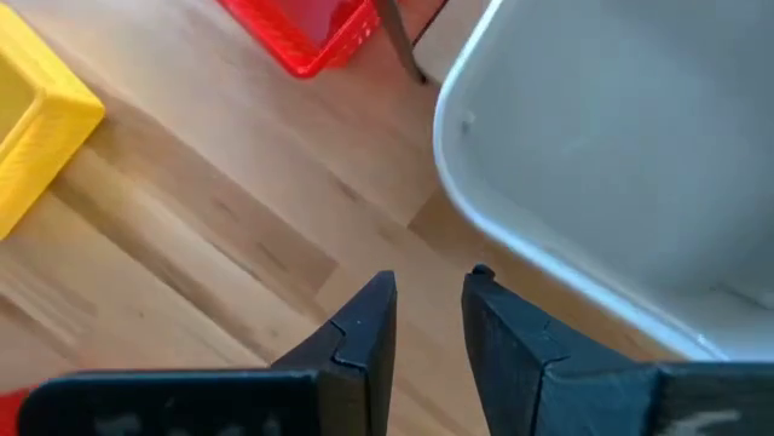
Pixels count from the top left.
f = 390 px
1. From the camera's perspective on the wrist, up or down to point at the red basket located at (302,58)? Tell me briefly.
Direction: up.
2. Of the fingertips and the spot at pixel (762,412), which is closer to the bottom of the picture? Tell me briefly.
The spot at pixel (762,412) is nearer the bottom of the picture than the fingertips.
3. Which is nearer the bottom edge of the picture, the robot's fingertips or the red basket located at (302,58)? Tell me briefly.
The robot's fingertips are nearer the bottom of the picture than the red basket located at (302,58).
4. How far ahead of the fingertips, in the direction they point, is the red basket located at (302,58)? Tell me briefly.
It's 10.2cm.
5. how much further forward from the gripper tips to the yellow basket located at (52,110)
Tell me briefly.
12.6cm ahead.
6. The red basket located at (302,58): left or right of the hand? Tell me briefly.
Left, no doubt.
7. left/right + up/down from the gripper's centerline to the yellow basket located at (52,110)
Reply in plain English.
Needs 19.9cm left and 3.7cm up to point at the yellow basket located at (52,110).
